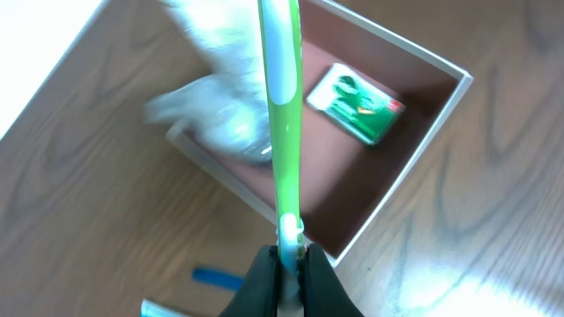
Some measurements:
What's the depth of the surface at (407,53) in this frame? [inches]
9.8 in
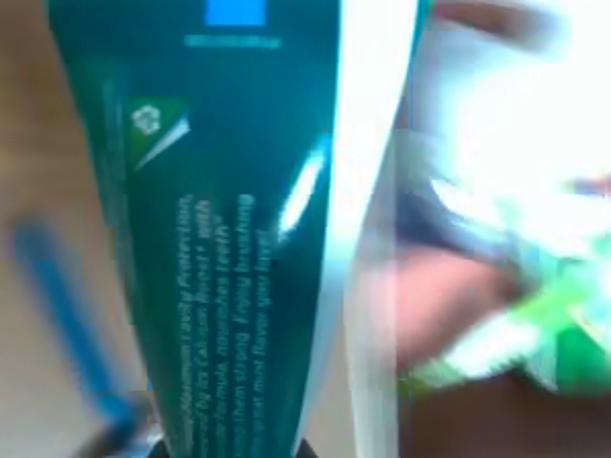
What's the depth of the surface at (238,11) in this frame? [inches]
2.2 in
